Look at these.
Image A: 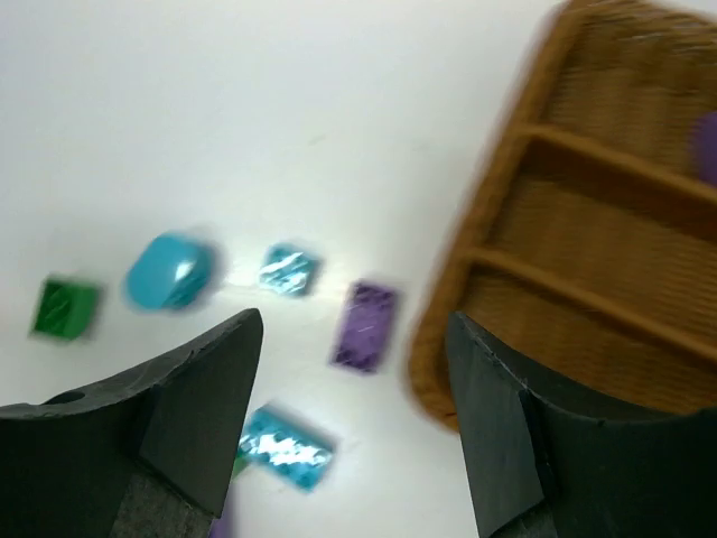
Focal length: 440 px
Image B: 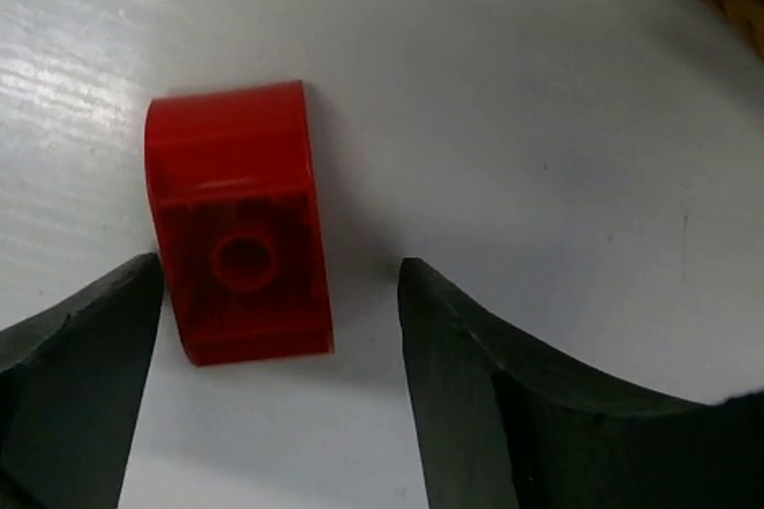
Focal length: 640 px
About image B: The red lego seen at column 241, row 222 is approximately 3.2cm in width.
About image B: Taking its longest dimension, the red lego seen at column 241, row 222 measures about 5.8cm.
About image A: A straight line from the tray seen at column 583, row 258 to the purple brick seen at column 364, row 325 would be 16.3cm long.
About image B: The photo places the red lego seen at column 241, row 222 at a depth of 12.4cm.
